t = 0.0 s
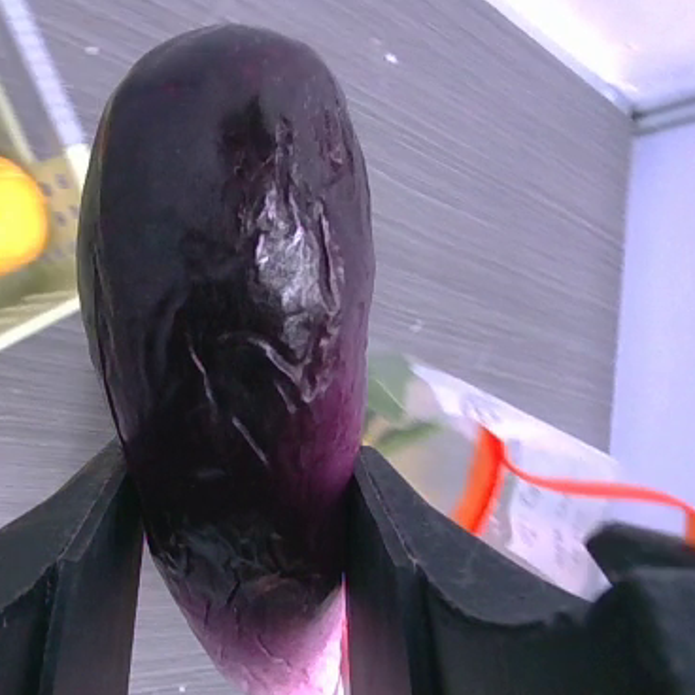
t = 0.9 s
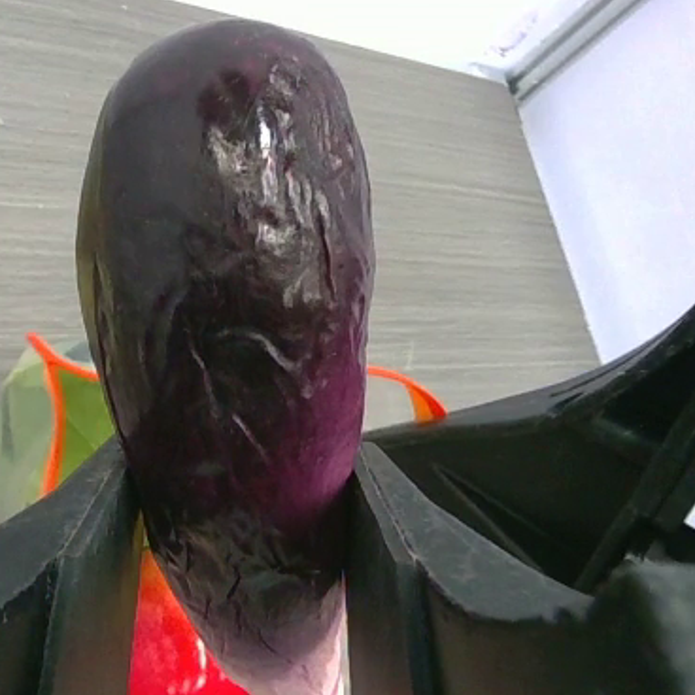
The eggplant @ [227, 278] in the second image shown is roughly 4.0 cm across.
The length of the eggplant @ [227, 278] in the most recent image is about 10.1 cm.
